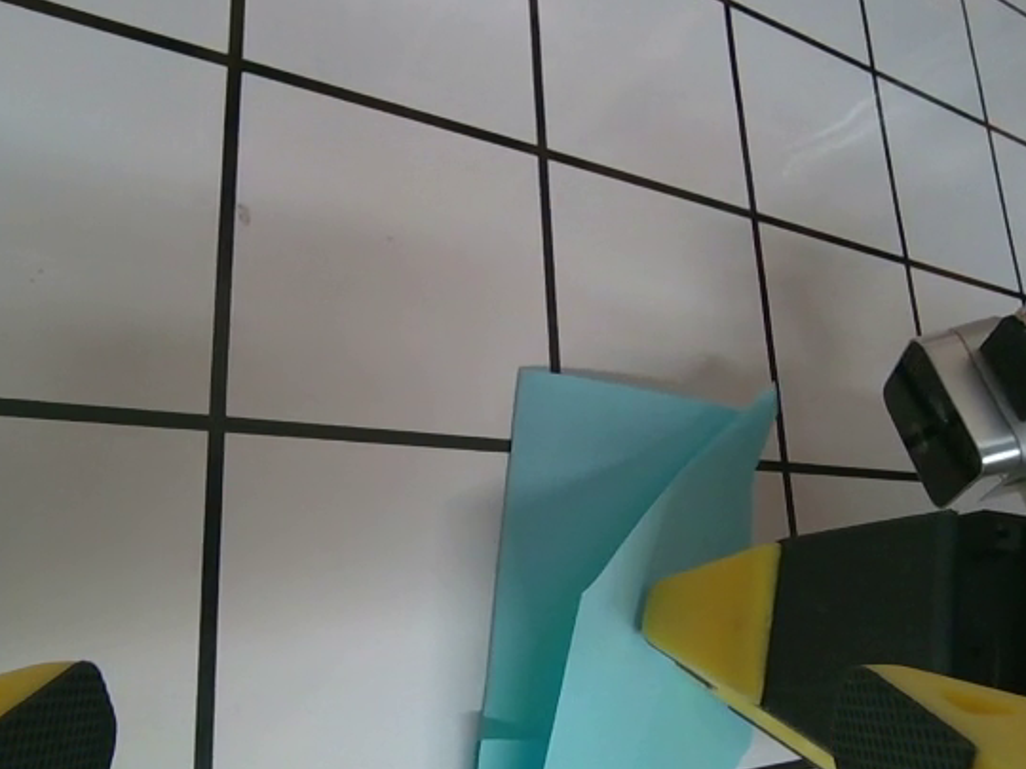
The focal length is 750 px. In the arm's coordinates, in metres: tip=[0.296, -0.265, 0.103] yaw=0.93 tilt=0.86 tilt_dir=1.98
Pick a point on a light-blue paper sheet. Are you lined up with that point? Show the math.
Light-blue paper sheet: pixel (607, 749)
Spot straight below the gripper: (265, 665)
Offset right in the picture ≈ 0.092 m
Offset up in the picture ≈ -0.023 m
Picture right, in the arm's axes = (cos(yaw), sin(yaw)) = (cos(0.93), sin(0.93)) = (0.598, 0.802)
Picture up, in the arm's axes = (-sin(yaw), cos(yaw)) = (-0.802, 0.598)
Move = offset right * picture right + offset up * picture up = 0.092 * (0.598, 0.802) + (-0.023) * (-0.802, 0.598) = (0.073, 0.060) m
New position = tip + move = (0.296, -0.265) + (0.073, 0.060) = (0.369, -0.205) m
Length of the move = sqrt(0.073^2 + 0.060^2) = 0.094 m
Lined up (within 0.02 m)? 0.094 >= 0.02, so no
